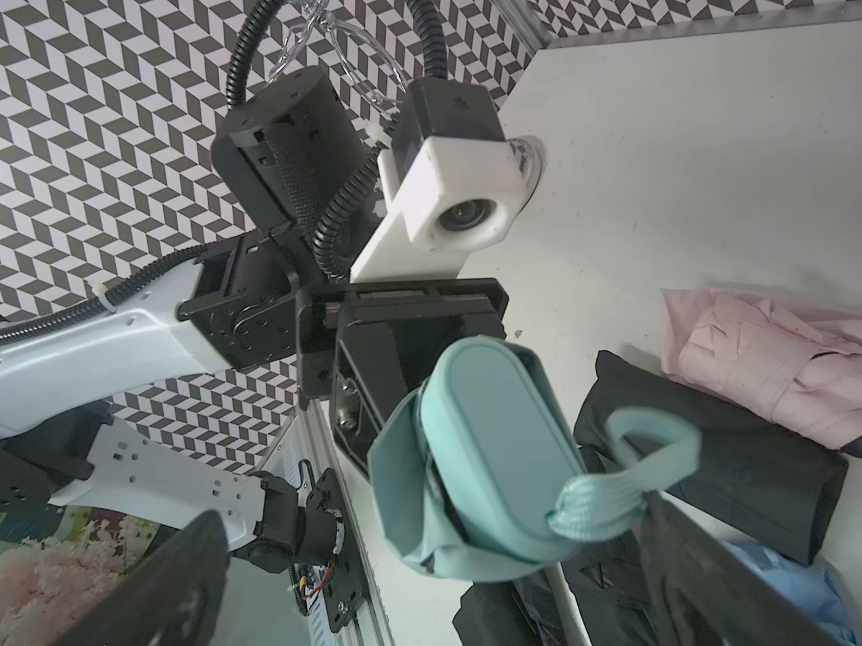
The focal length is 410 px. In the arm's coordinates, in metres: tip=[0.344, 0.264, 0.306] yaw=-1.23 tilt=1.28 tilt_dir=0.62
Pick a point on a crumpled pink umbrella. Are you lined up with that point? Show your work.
Crumpled pink umbrella: at (782, 354)
Spot straight below the gripper: (728, 620)
Offset right in the image ≈ 0.094 m
Offset up in the image ≈ 0.123 m
Image right, in the arm's axes = (cos(yaw), sin(yaw)) = (cos(-1.23), sin(-1.23)) = (0.334, -0.942)
Image up, in the arm's axes = (-sin(yaw), cos(yaw)) = (0.942, 0.334)
Move = offset right * image right + offset up * image up = 0.094 * (0.334, -0.942) + 0.123 * (0.942, 0.334) = (0.147, -0.047) m
New position = tip + move = (0.344, 0.264) + (0.147, -0.047) = (0.491, 0.217) m
Length of the move = sqrt(0.147^2 + (-0.047)^2) = 0.154 m
Lined up (within 0.02 m)? 0.154 >= 0.02, so no
